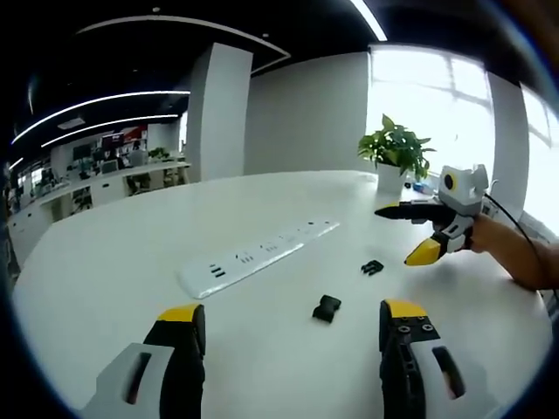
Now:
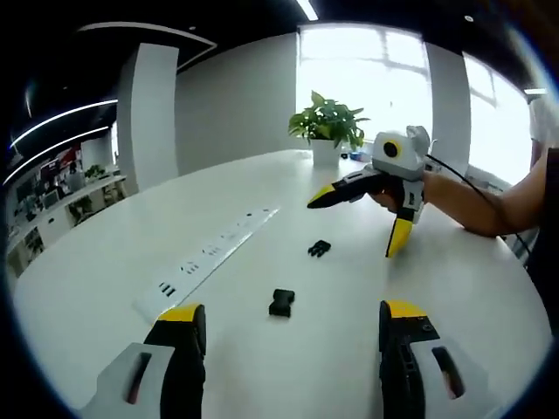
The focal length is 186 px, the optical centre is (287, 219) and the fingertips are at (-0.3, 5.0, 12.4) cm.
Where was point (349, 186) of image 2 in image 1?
[413, 207]
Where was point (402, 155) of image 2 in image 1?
[457, 188]
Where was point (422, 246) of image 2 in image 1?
[464, 283]
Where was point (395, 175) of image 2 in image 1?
[451, 208]
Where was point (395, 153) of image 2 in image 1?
[451, 185]
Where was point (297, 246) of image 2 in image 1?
[351, 261]
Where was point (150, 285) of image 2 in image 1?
[200, 264]
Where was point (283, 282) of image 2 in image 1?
[332, 290]
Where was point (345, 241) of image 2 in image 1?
[398, 266]
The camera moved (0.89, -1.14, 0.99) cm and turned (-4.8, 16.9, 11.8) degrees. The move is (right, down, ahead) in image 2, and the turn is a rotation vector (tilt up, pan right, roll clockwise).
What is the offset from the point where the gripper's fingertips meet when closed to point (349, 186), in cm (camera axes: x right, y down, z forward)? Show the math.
Same point in image 1: (413, 207)
Lens distortion: too large to triangulate
Depth by eye ≈ 26.4 cm
Right of the camera ≈ 9.3 cm
Down from the camera ≈ -5.0 cm
From the fingertips = (right, down, depth) − fingertips = (9.3, -5.0, 26.4) − (-0.3, 5.0, 12.4) = (9.6, -10.0, 14.0) cm
Is that point where the fingertips would close? no
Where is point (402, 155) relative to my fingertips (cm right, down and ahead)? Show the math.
Same point in image 1: (457, 188)
Lens distortion: too large to triangulate
Depth by eye ≈ 20.9 cm
Right of the camera ≈ 15.7 cm
Down from the camera ≈ -8.8 cm
From the fingertips = (right, down, depth) − fingertips = (15.7, -8.8, 20.9) − (-0.3, 5.0, 12.4) = (16.0, -13.8, 8.5) cm
Is that point where the fingertips would close? no
